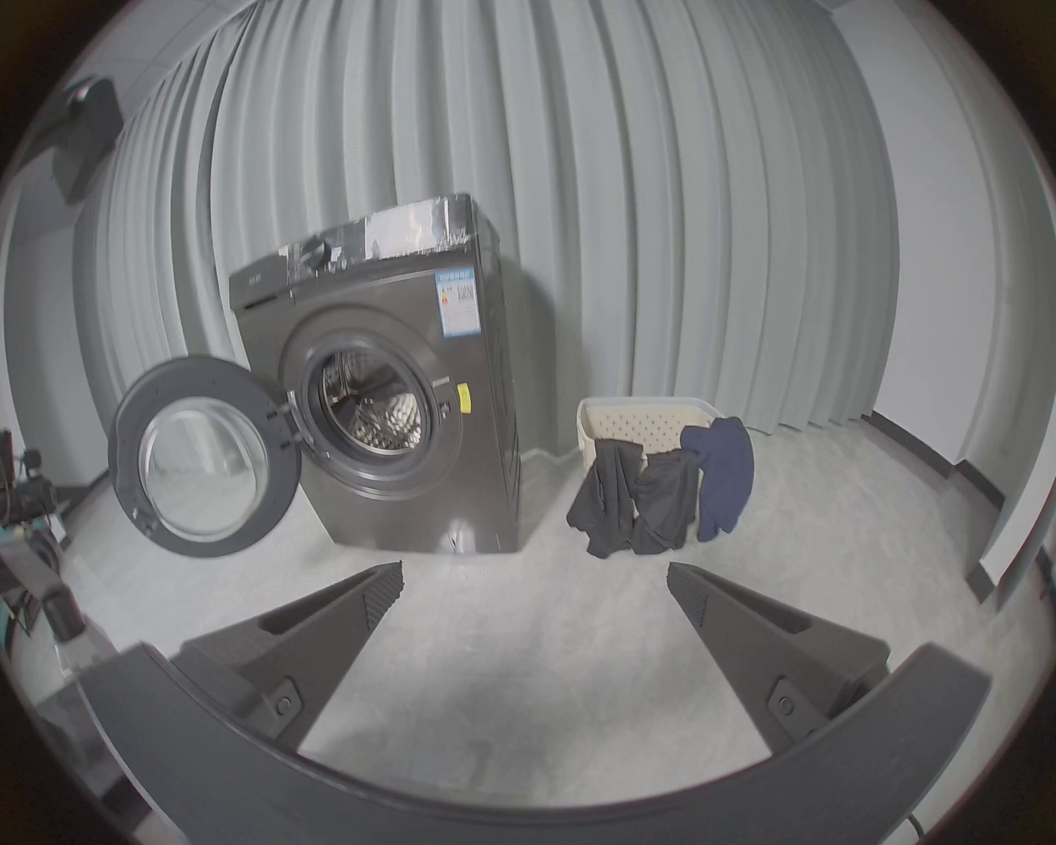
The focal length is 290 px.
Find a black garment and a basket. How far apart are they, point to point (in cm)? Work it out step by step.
Black garment: at (603, 509), depth ≈ 60.5 cm
Basket: at (650, 421), depth ≈ 82.2 cm
Difference in the image plane ≈ 28.2 cm
Depth difference = 82.2 - 60.5 = 21.7 cm
Distance = sqrt(difference in the image plane^2 + depth difference^2) = sqrt(28.2^2 + 21.7^2) = 35.6 cm
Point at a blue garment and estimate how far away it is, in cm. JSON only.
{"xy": [724, 456], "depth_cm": 54.7}
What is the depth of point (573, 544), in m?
0.78
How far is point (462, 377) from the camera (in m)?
0.52
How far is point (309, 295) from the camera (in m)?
0.44
